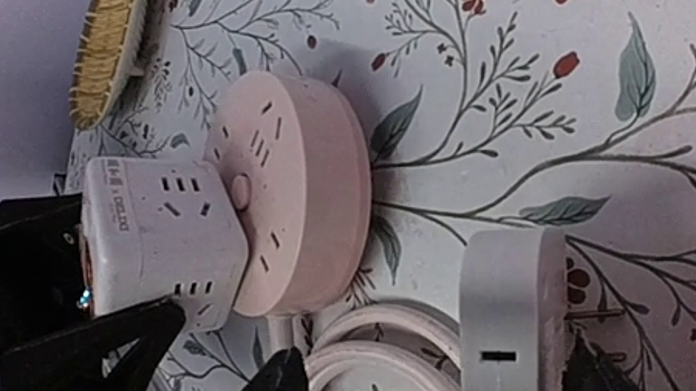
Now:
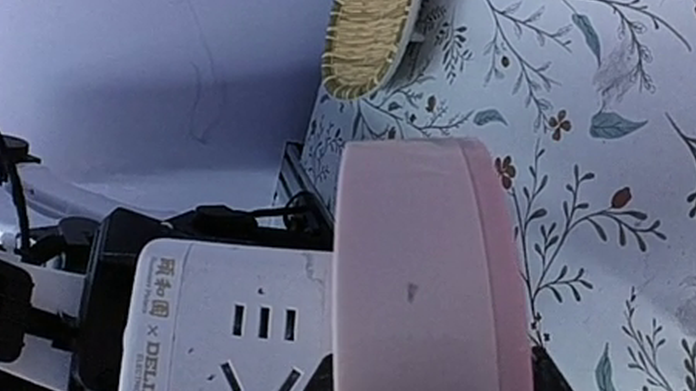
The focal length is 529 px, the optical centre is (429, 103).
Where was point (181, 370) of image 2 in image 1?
moved
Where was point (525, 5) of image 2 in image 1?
[206, 41]
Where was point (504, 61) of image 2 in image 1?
[190, 91]
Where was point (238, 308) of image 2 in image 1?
moved
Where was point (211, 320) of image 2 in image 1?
moved
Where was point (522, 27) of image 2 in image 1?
[202, 60]
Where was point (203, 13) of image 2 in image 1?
out of view
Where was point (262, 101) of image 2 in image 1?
[30, 134]
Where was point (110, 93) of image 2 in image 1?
out of view
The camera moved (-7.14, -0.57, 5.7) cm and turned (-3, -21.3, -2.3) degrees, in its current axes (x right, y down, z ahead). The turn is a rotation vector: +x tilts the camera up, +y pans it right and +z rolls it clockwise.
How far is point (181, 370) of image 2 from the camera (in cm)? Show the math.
Match in image 1: it moved, so can't triangulate
Estimated depth ≈ 10.1 cm
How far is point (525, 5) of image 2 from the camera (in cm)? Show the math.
Match in image 1: (206, 41)
Lens distortion: too large to triangulate
Estimated depth ≈ 29.5 cm
